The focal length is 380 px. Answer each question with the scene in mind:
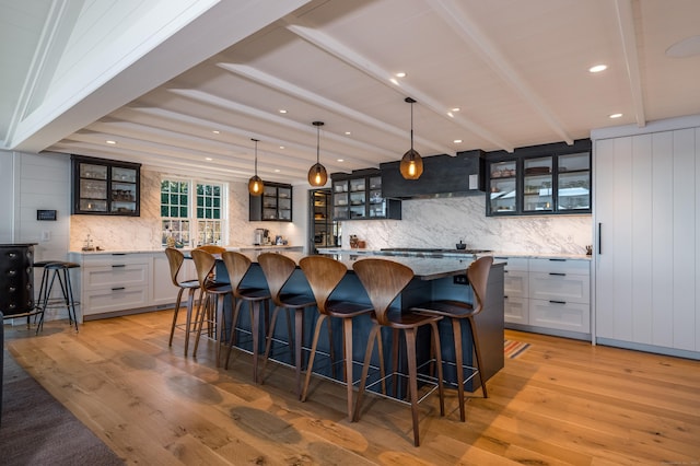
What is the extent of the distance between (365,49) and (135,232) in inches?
221

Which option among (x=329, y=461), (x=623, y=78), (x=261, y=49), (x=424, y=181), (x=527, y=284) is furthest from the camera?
(x=424, y=181)

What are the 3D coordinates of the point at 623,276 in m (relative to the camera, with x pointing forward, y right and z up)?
(4.17, 3.00, -0.47)

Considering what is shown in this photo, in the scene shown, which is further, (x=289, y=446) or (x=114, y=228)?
(x=114, y=228)

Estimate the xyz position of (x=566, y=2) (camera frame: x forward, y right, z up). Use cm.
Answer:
(203, 115, 122)

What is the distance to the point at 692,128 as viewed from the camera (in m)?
3.82

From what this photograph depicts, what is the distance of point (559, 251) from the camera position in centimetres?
527

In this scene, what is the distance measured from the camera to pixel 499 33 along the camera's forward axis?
2318mm

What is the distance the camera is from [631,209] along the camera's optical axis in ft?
13.5

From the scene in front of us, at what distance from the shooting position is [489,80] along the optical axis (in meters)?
3.02

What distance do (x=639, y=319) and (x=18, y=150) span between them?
783 cm

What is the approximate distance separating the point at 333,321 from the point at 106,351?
250 centimetres

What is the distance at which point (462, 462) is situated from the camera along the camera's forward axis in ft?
6.66

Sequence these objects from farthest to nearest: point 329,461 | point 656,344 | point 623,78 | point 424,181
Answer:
point 424,181 → point 656,344 → point 623,78 → point 329,461

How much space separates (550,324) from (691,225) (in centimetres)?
174

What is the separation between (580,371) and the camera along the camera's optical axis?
343 cm

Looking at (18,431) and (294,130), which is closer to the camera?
(18,431)

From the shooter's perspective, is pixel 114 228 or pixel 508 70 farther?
pixel 114 228

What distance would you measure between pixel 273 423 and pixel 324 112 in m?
2.77

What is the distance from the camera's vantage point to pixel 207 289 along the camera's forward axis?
370 centimetres

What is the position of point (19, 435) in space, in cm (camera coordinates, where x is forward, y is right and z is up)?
(230, -200, -123)

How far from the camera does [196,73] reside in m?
2.87

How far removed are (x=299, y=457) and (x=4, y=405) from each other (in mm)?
2236
